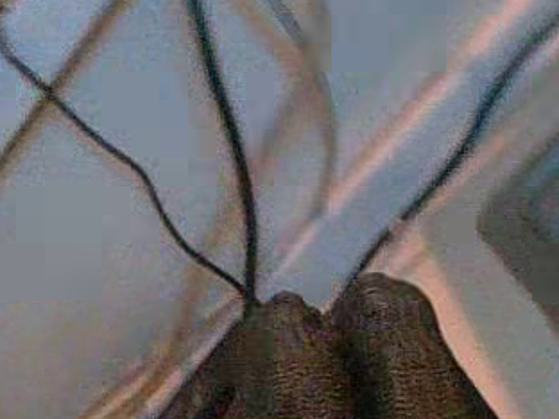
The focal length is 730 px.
<question>Is the distance from the camera to the point at (70, 0) greater than the distance to the point at (455, 403)? (yes/no)</question>
<answer>yes</answer>
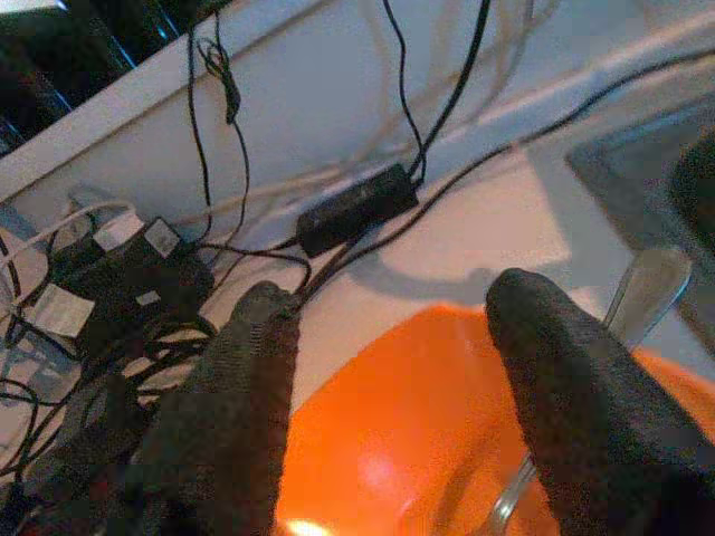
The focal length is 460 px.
<question>Is the distance from the camera to the point at (577, 28) greater than the distance to the point at (583, 261)? (yes/no)</question>
<answer>yes</answer>
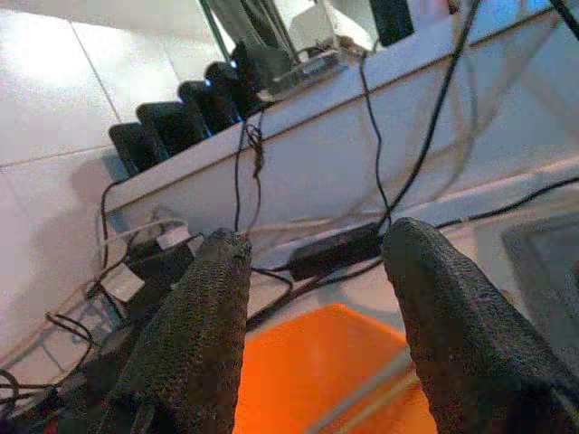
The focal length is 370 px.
<question>Is the distance from the camera to the point at (427, 61) greater than the distance to the point at (272, 111)? (yes/no)</question>
<answer>no</answer>
